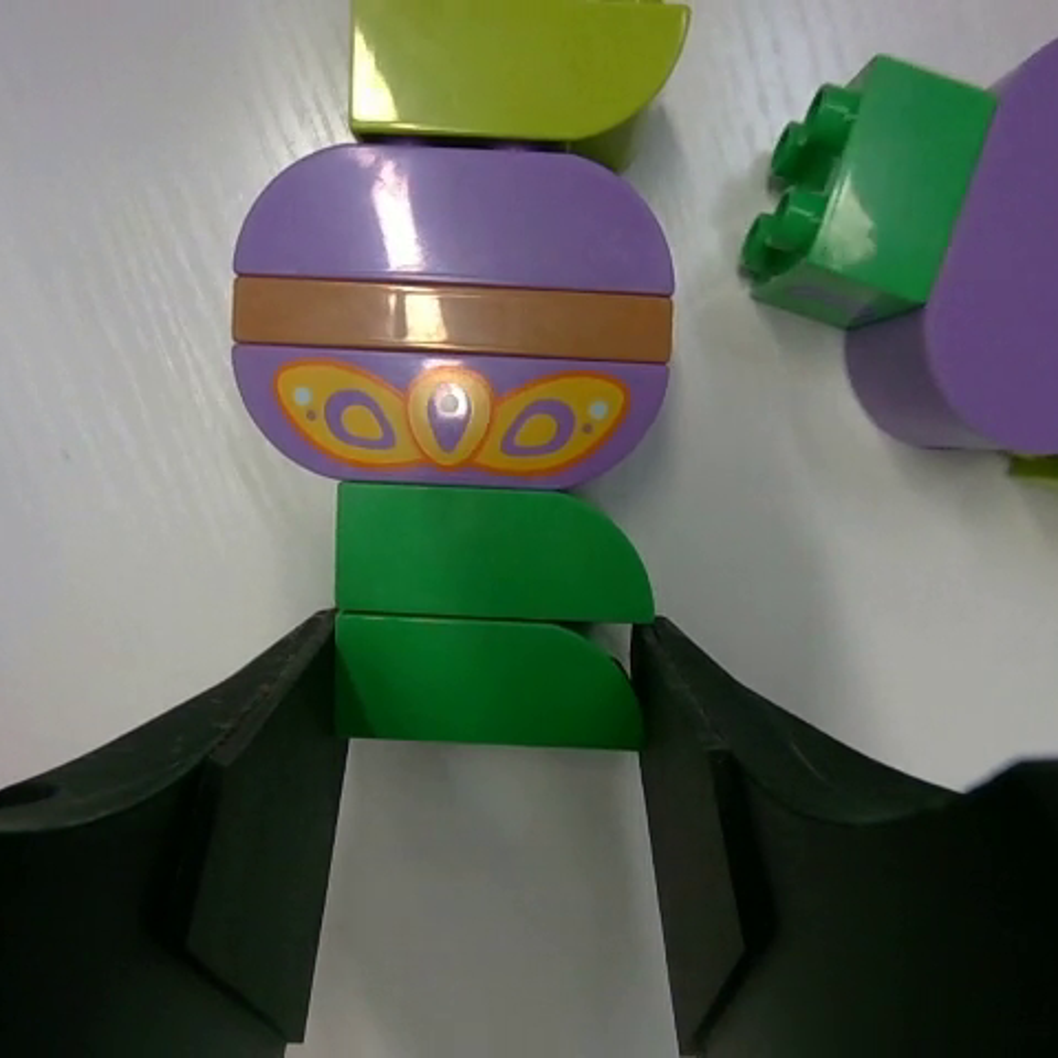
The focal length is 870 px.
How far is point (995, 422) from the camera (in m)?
0.129
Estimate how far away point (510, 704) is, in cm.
13.0
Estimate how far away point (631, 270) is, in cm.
12.5
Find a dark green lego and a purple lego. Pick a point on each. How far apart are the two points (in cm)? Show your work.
Dark green lego: at (873, 170), depth ≈ 12.5 cm
Purple lego: at (1037, 351), depth ≈ 12.8 cm
Difference across the image ≈ 3.6 cm
Depth difference = 12.8 − 12.5 = 0.3 cm
Total distance = √(difference across the image² + depth difference²) = √(3.6² + 0.3²) = 3.6 cm
